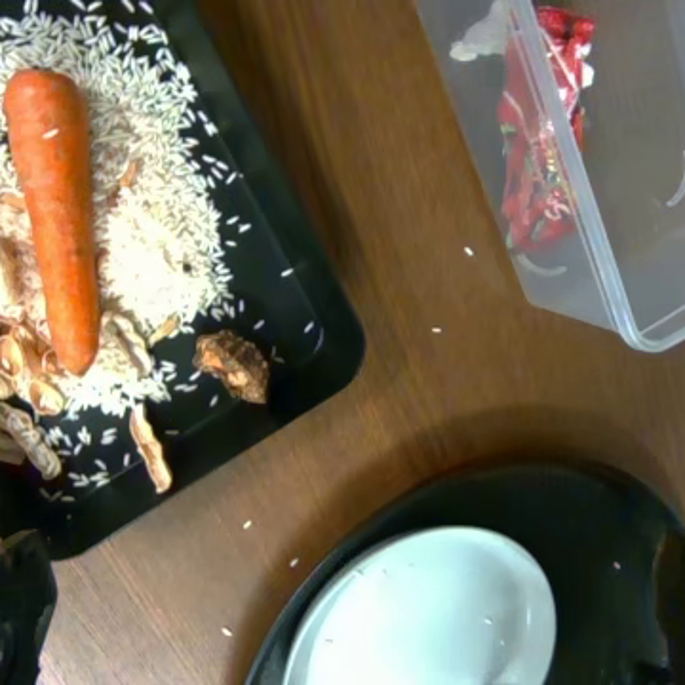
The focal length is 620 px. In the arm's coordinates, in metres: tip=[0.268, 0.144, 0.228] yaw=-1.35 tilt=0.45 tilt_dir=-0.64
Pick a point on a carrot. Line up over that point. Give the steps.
Carrot: at (44, 103)
Where the gripper would land: (195, 336)
Offset right in the image ≈ -0.060 m
Offset up in the image ≈ 0.103 m
Image right, in the arm's axes = (cos(yaw), sin(yaw)) = (cos(-1.35), sin(-1.35)) = (0.219, -0.976)
Image up, in the arm's axes = (-sin(yaw), cos(yaw)) = (0.976, 0.219)
Move = offset right * image right + offset up * image up = -0.060 * (0.219, -0.976) + 0.103 * (0.976, 0.219) = (0.087, 0.081) m
Target = tip + move = (0.268, 0.144) + (0.087, 0.081) = (0.355, 0.225) m
Distance to move = sqrt(0.087^2 + 0.081^2) = 0.119 m
Already lined up (within 0.02 m)? 0.119 >= 0.02, so no
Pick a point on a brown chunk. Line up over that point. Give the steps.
Brown chunk: at (231, 358)
Where the gripper would land: (195, 336)
Offset right in the image ≈ 0.015 m
Offset up in the image ≈ -0.010 m
Image right, in the arm's axes = (cos(yaw), sin(yaw)) = (cos(-1.35), sin(-1.35)) = (0.219, -0.976)
Image up, in the arm's axes = (-sin(yaw), cos(yaw)) = (0.976, 0.219)
Move = offset right * image right + offset up * image up = 0.015 * (0.219, -0.976) + (-0.010) * (0.976, 0.219) = (-0.006, -0.017) m
Target = tip + move = (0.268, 0.144) + (-0.006, -0.017) = (0.262, 0.127) m
Distance to move = sqrt((-0.006)^2 + (-0.017)^2) = 0.018 m
Already lined up (within 0.02 m)? 0.018 < 0.02, so yes
